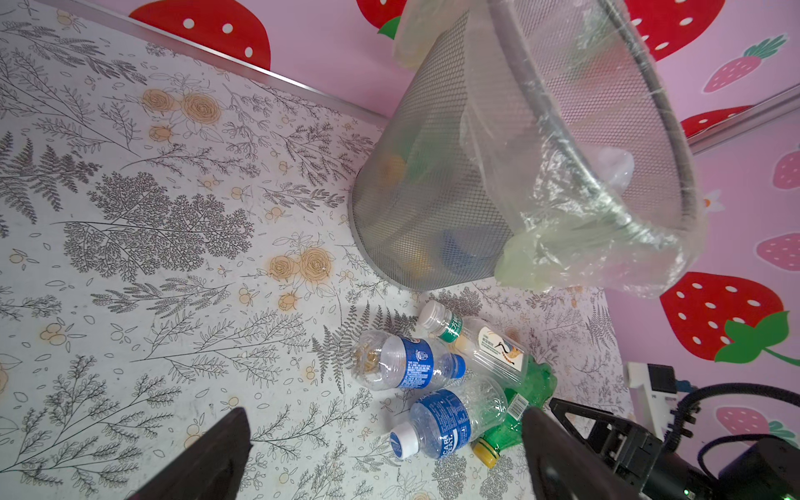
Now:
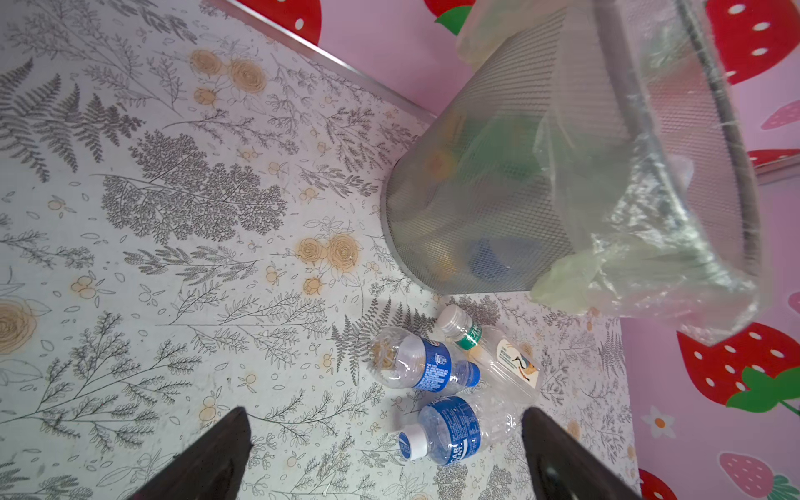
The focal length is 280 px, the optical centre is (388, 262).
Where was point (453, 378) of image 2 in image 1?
[436, 372]
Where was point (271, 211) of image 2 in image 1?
[238, 235]
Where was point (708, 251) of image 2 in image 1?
[626, 213]
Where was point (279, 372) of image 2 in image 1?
[262, 391]
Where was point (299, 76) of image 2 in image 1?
[253, 101]
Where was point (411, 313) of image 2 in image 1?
[391, 314]
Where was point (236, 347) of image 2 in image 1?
[215, 372]
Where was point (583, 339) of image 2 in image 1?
[569, 316]
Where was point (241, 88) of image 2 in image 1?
[195, 121]
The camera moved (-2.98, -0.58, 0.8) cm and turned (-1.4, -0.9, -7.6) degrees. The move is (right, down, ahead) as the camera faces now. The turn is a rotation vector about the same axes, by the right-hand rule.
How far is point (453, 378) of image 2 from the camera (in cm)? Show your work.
Match in image 1: (436, 372)
Lens distortion: small, but non-square pixels can throw off triangulation
Estimated depth ≈ 33.5 cm
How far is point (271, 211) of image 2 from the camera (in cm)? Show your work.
Match in image 1: (238, 235)
Lens distortion: small
With the camera's turn undone = (238, 235) rotated by (1.4, 0.9, 7.6) degrees = (248, 209)
Disparity in x = 248 - 271 = -23 px
Pixels from centre = 248 - 388 = -140 px
Depth = (focal length * move right - pixels from centre * move ahead) / disparity = (280 * (-2.98) - (-140) * 0.8) / (-23) = (-834.4 - (-112)) / (-23) = -722.4 / (-23) = 31.4 cm
